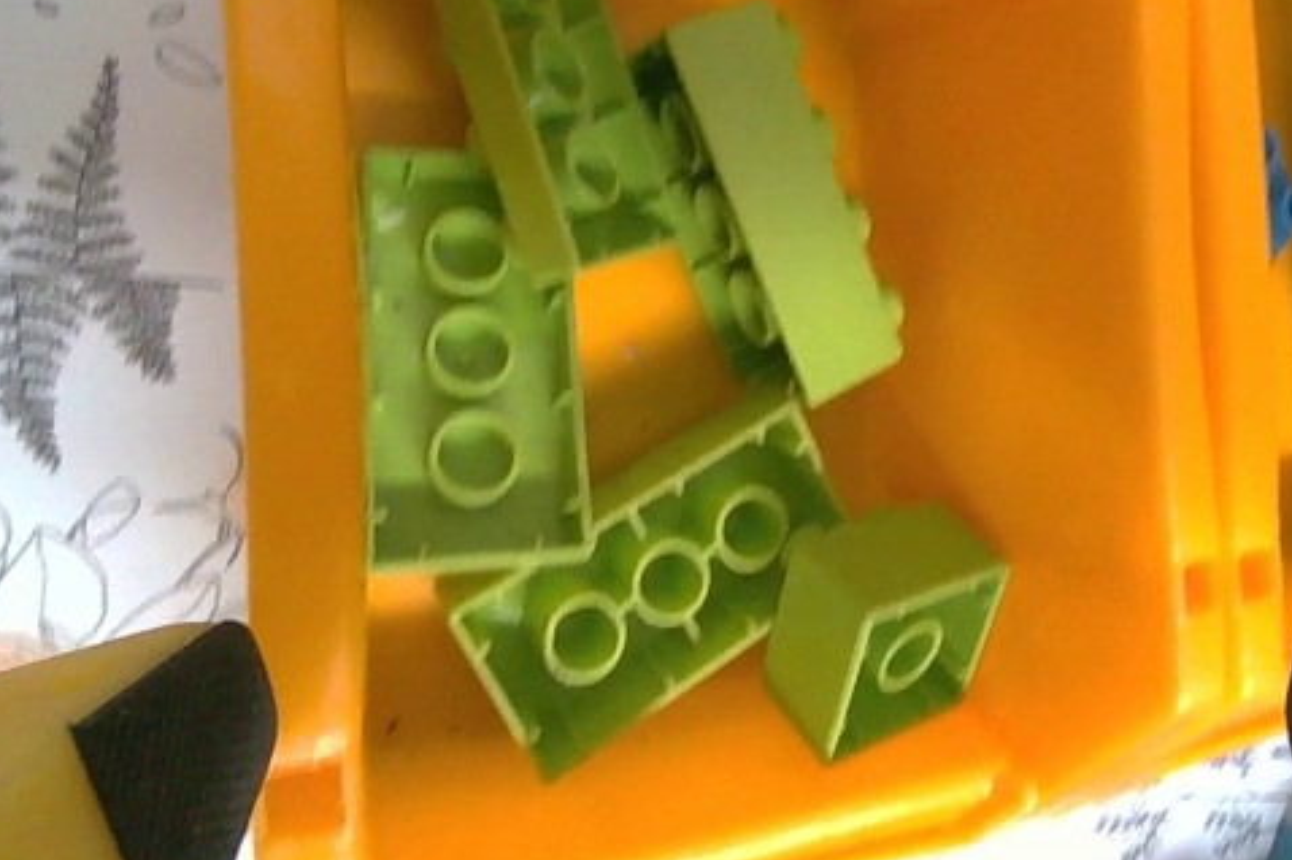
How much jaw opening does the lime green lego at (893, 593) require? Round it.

4cm.

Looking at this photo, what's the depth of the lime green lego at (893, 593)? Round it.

16cm.

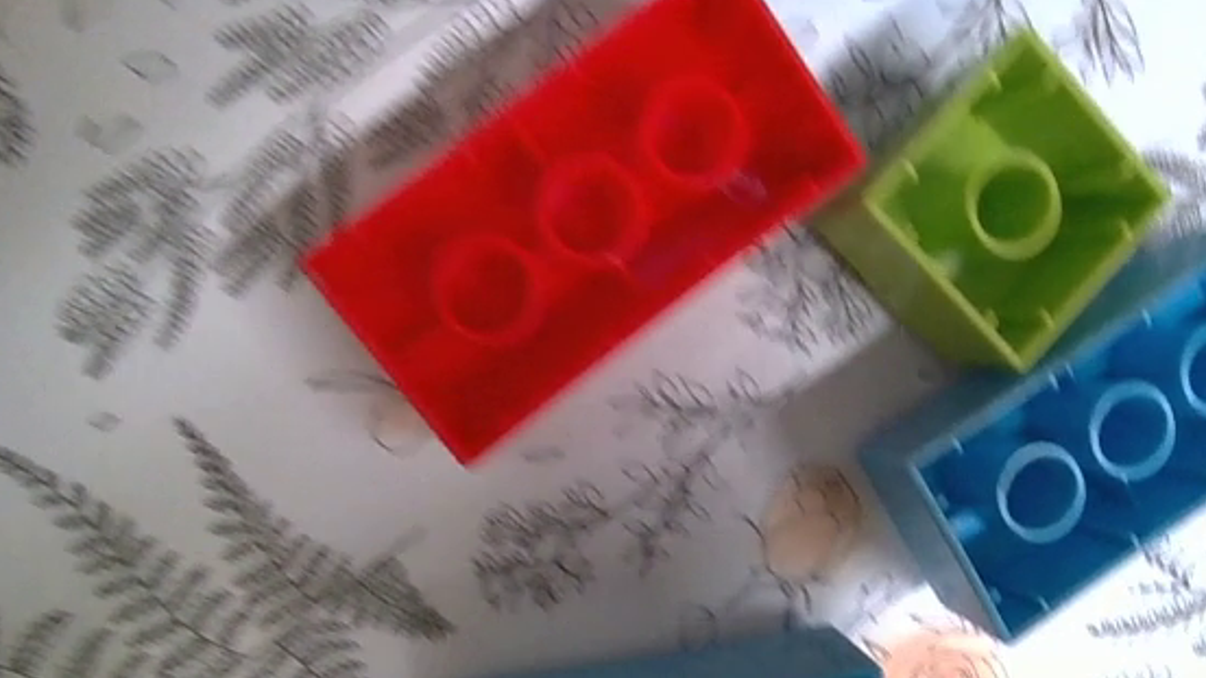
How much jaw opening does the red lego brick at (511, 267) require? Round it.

3cm.

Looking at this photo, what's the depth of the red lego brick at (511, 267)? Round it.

11cm.

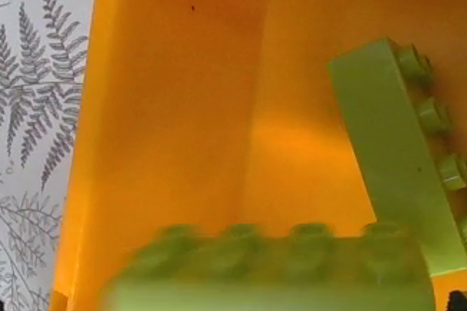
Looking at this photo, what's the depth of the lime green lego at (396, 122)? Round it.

15cm.

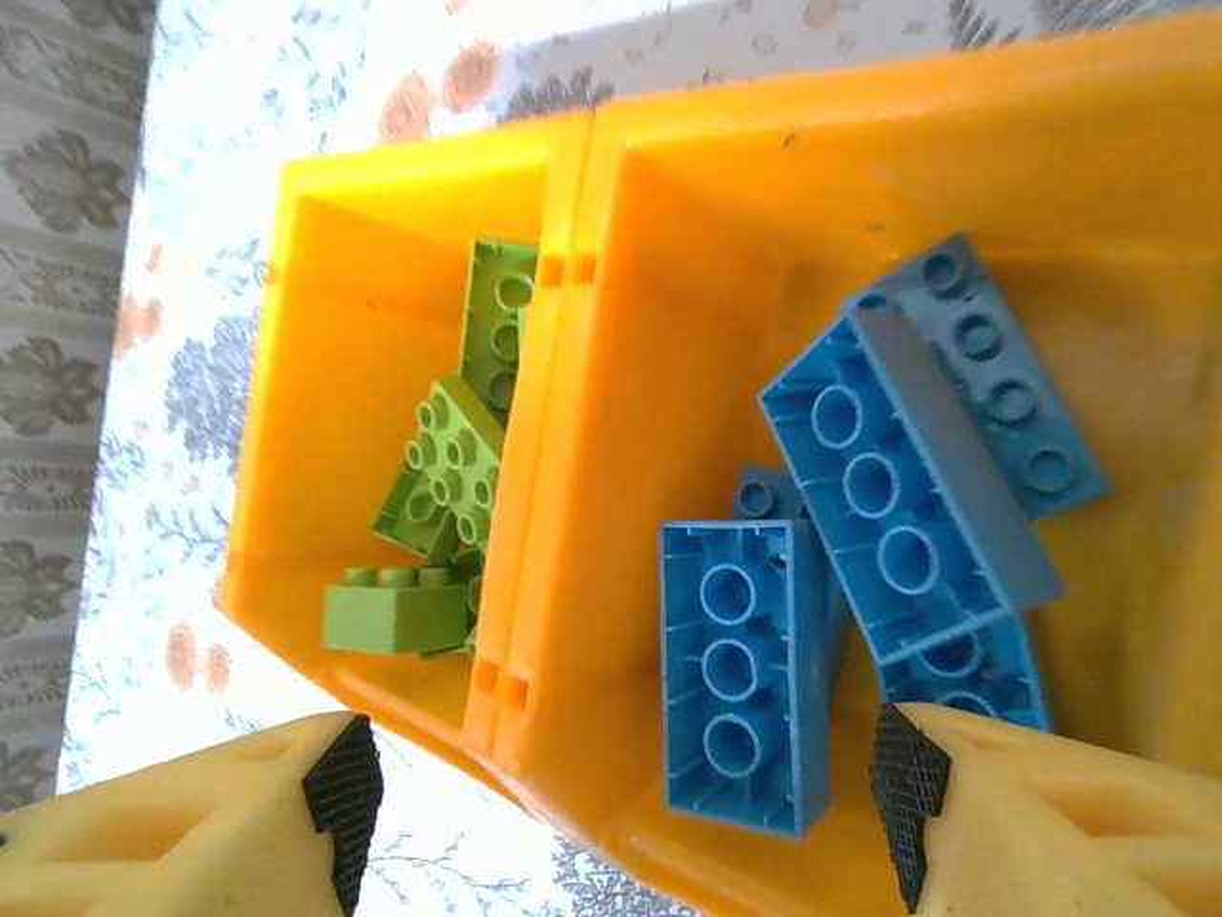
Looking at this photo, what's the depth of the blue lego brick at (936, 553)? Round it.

14cm.

